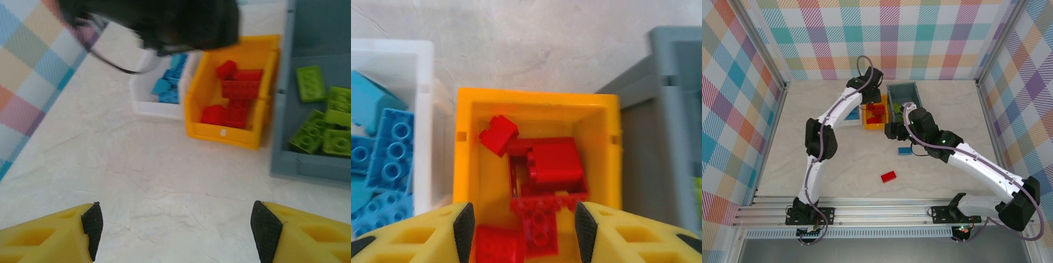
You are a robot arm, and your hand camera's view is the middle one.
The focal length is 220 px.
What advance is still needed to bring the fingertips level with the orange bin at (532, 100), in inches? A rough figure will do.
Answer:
3 in
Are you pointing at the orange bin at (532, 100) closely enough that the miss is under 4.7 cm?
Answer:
yes
